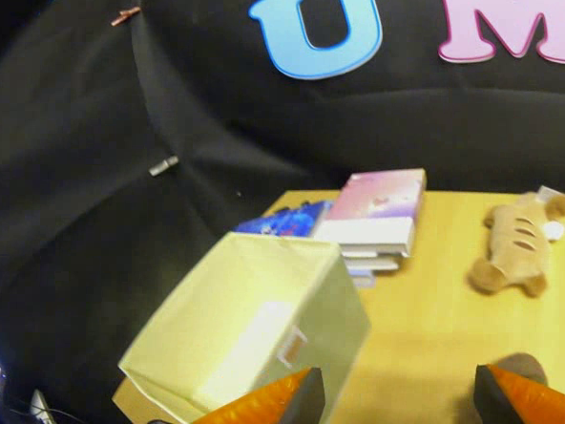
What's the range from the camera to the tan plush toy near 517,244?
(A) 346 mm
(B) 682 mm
A
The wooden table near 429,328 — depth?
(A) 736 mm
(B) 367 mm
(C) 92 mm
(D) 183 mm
B
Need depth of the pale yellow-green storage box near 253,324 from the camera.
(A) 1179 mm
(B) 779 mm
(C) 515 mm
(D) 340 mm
C
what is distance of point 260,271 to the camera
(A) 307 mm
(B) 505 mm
B
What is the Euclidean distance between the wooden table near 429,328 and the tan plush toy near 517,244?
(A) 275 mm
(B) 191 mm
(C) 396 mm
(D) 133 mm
B
